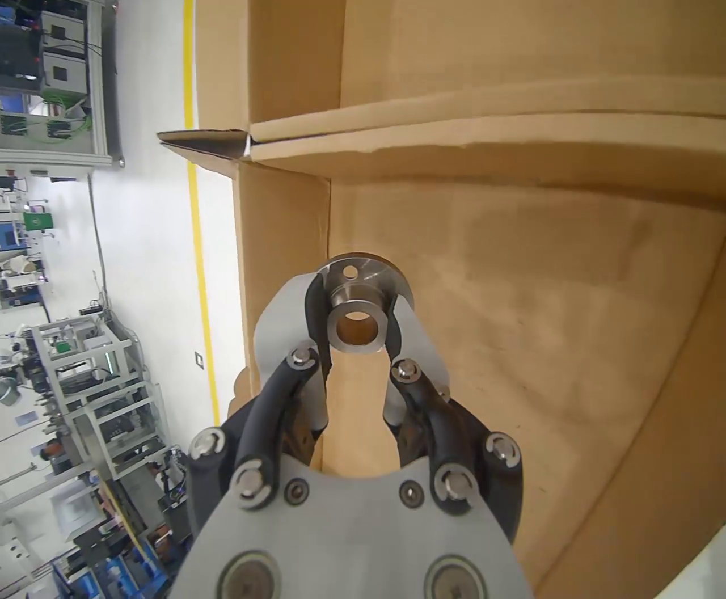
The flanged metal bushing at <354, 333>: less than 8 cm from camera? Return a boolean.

False

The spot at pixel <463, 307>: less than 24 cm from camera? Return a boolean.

True

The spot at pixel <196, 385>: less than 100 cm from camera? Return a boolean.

False

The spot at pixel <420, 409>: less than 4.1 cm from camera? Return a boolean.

False

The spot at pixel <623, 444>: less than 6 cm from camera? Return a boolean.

False

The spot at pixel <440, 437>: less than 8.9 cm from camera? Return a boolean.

True

